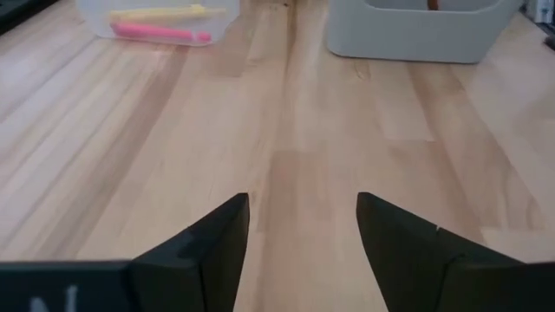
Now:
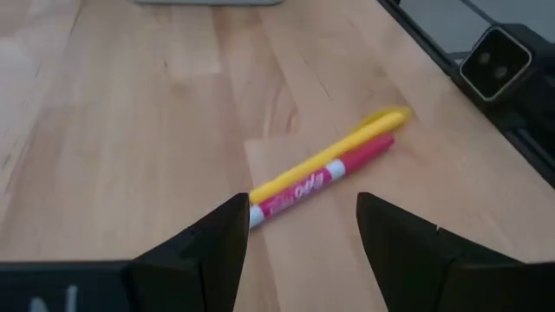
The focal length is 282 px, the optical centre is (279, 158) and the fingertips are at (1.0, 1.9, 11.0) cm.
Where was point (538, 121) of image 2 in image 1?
out of view
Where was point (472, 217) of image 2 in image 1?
out of view
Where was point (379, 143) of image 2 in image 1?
out of view
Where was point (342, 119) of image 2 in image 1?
out of view
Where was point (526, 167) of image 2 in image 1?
out of view
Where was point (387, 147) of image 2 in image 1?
out of view
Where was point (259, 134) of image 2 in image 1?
[496, 224]
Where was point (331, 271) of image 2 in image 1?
out of view
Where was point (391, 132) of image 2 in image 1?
out of view
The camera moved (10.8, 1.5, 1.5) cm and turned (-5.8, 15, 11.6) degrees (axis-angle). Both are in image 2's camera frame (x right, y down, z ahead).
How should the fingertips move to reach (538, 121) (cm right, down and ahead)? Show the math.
In image 1: out of view, so can't triangulate
Depth by eye ≈ 20.6 cm
Right of the camera ≈ 19.2 cm
Down from the camera ≈ -2.7 cm
Offset = (right, down, depth) − fingertips = (19.2, -2.7, 20.6) − (1.0, 1.9, 11.0) = (18.2, -4.6, 9.6) cm
Would closing now pinch that exact spot? no
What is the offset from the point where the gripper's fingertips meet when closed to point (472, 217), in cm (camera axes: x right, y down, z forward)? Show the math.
In image 1: out of view, so can't triangulate
Depth by eye ≈ 17.0 cm
Right of the camera ≈ 11.8 cm
Down from the camera ≈ 3.6 cm
Offset = (right, down, depth) − fingertips = (11.8, 3.6, 17.0) − (1.0, 1.9, 11.0) = (10.8, 1.7, 6.0) cm
Would closing now pinch that exact spot? no
